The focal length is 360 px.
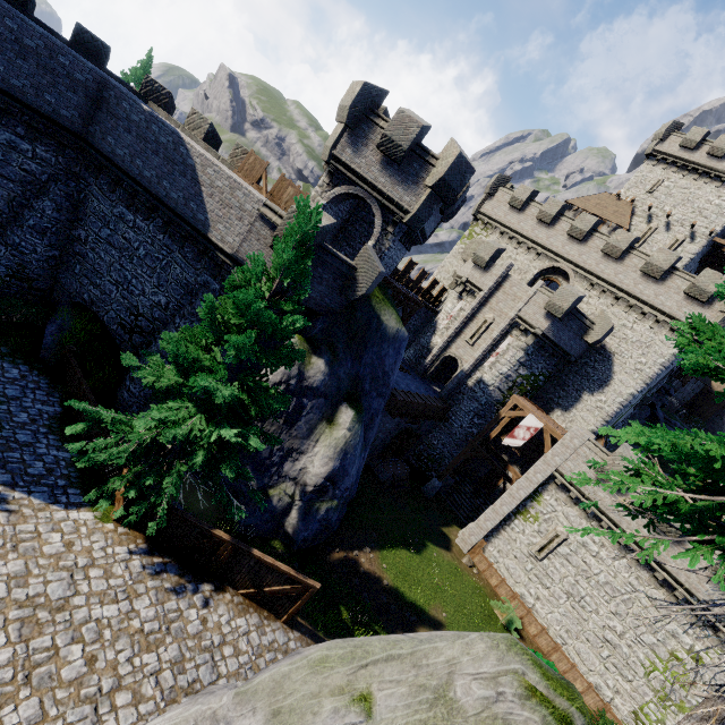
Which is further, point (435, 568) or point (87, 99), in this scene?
point (435, 568)

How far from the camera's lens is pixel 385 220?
698 inches

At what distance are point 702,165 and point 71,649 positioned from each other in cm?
5293

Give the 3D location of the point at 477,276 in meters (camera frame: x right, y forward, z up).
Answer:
(9.07, 28.61, 6.75)

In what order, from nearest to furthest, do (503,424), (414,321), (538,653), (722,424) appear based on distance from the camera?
(538,653)
(503,424)
(414,321)
(722,424)

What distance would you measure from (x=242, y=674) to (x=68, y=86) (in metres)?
21.3

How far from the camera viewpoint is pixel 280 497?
1534 cm

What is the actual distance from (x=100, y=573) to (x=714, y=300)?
3379cm

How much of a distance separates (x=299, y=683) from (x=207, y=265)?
1471 cm

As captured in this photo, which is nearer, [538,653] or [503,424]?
[538,653]

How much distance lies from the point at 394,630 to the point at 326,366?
11.8 m

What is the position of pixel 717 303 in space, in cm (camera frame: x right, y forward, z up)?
(2282, 2330, 382)

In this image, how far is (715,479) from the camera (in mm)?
5855

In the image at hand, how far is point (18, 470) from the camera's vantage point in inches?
388

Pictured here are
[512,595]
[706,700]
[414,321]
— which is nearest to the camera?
[706,700]

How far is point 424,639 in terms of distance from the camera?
5.59m

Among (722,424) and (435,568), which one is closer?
(435,568)

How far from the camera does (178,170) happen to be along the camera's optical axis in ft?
47.9

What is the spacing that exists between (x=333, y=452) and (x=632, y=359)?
23.0 m

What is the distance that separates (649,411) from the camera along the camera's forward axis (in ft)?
136

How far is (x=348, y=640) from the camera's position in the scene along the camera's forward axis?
5.85 meters

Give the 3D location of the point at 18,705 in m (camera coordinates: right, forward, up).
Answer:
(-5.88, 6.20, -5.86)

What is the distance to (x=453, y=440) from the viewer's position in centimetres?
2875
